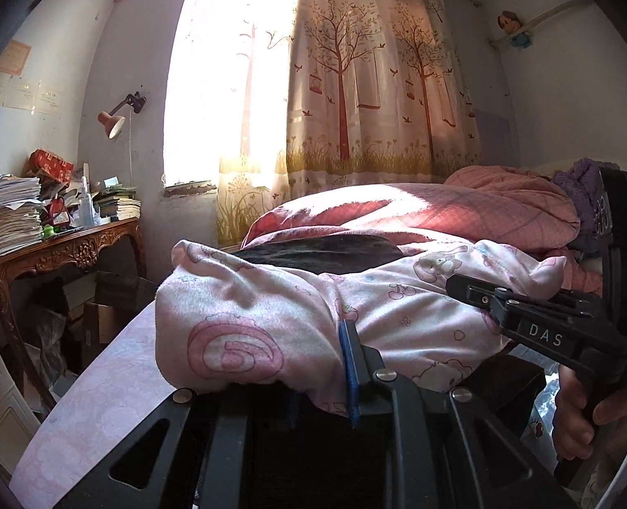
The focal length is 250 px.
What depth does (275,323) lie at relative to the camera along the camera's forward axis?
87 millimetres

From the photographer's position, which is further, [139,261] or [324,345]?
[139,261]

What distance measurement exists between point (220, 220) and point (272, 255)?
91.0 centimetres

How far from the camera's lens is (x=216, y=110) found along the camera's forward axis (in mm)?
997

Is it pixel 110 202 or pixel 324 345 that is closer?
pixel 324 345

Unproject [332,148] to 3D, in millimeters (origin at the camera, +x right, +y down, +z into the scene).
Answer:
(89, -511, 1140)

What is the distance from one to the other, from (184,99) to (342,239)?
1.266 meters

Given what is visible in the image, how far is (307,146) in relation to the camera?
1069 mm

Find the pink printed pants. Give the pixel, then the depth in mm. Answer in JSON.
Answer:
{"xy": [277, 316], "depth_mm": 91}

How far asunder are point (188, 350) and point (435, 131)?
1.484 m

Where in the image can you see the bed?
[96, 398]

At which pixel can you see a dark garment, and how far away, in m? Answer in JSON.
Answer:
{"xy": [318, 254], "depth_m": 0.268}

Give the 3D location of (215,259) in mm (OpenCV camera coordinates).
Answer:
(-45, 2, 110)

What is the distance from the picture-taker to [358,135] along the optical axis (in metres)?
1.096

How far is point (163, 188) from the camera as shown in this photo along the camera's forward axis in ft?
3.549

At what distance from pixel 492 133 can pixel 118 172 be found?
7.428 ft

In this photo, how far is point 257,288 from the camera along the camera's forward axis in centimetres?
10.5

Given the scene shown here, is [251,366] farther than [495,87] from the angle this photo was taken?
No

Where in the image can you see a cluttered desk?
[63, 250]

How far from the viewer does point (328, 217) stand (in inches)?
20.27

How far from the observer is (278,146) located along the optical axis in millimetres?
1037

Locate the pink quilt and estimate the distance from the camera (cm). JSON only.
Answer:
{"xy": [461, 209], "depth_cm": 38.9}
